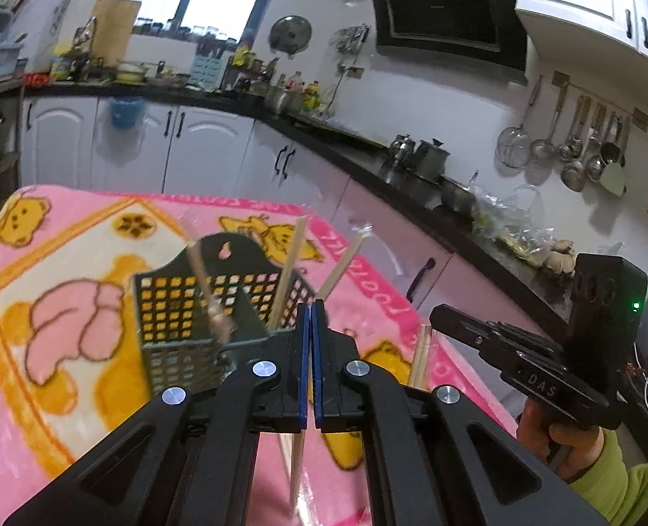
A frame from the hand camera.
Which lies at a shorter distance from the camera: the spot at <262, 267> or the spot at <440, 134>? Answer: The spot at <262, 267>.
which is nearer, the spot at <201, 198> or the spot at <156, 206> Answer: The spot at <156, 206>.
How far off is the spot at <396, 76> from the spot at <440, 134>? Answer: 0.473 m.
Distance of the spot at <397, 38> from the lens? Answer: 1.100 m.
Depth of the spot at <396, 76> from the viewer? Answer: 1.273 m.
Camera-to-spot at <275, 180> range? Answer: 1.157 m.
